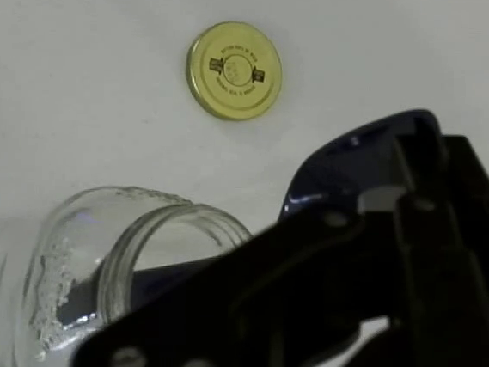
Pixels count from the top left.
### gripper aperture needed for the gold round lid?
66 mm.

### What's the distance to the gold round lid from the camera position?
415 mm.

